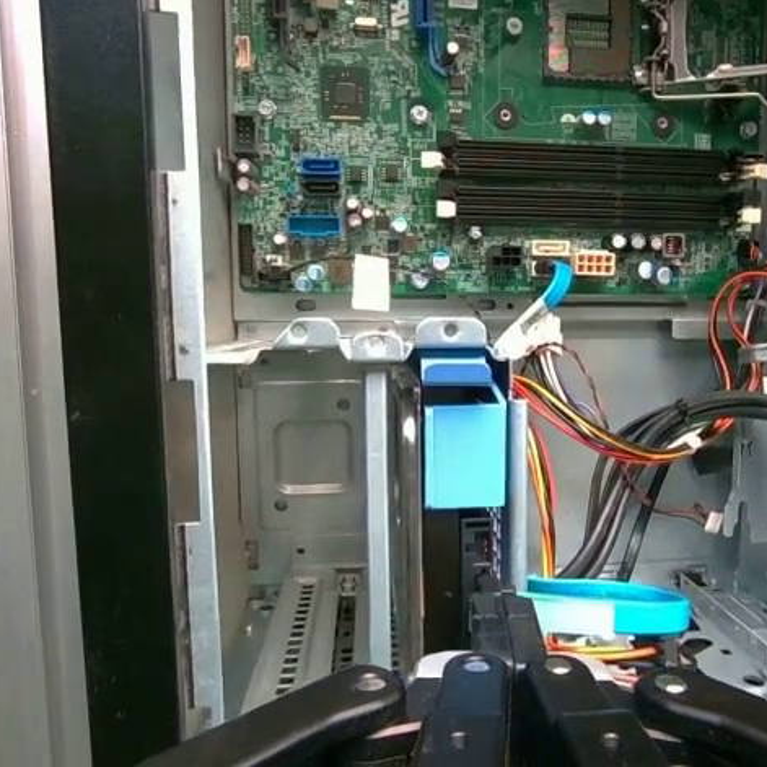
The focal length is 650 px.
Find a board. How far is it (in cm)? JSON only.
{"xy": [323, 83], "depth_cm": 28.1}
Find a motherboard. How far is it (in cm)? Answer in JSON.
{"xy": [471, 135], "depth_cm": 29.2}
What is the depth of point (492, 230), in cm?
29.7
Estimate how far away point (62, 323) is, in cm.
13.0
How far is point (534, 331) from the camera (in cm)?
30.6
